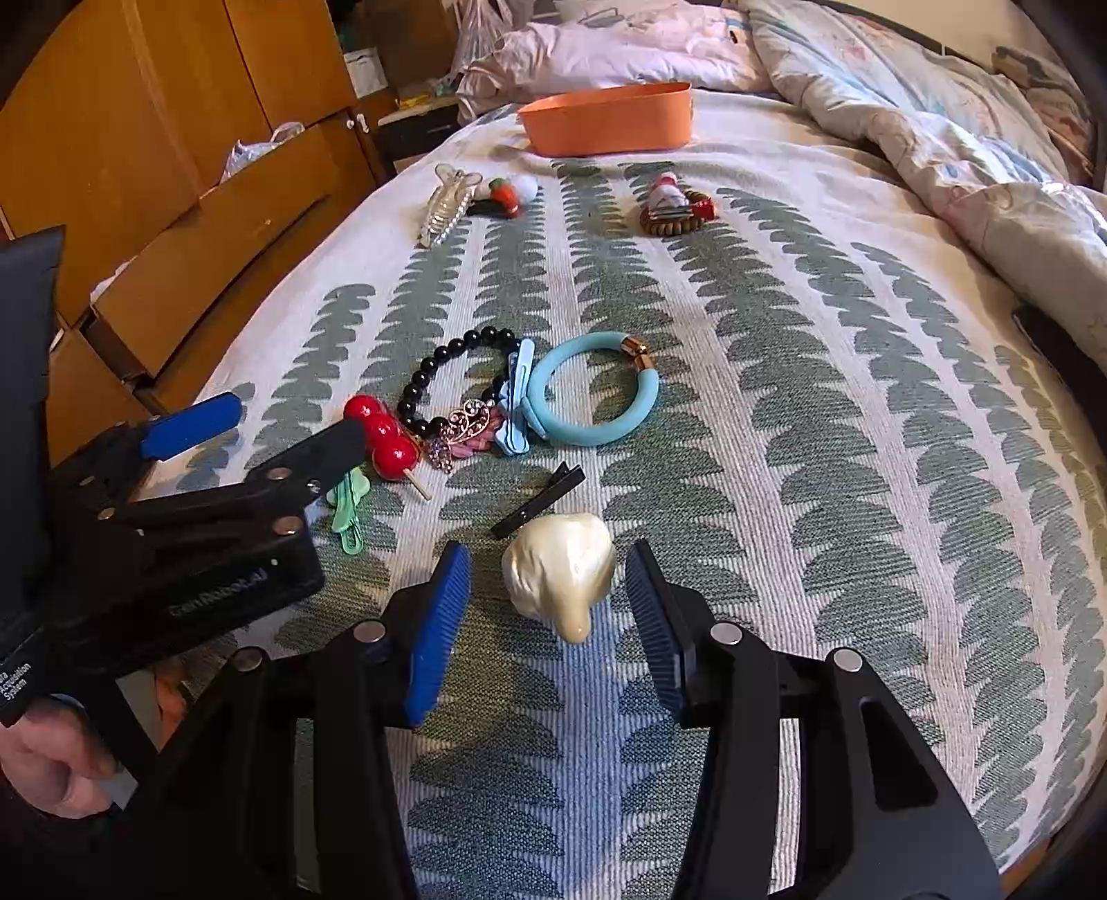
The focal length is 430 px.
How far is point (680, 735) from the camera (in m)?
0.099
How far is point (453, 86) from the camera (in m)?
1.001
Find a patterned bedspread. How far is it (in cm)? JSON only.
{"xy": [858, 460], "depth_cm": 12.9}
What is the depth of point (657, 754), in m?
0.096
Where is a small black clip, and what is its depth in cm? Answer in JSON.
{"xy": [562, 479], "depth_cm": 16.1}
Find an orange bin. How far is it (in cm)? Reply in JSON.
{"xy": [636, 117], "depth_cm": 33.9}
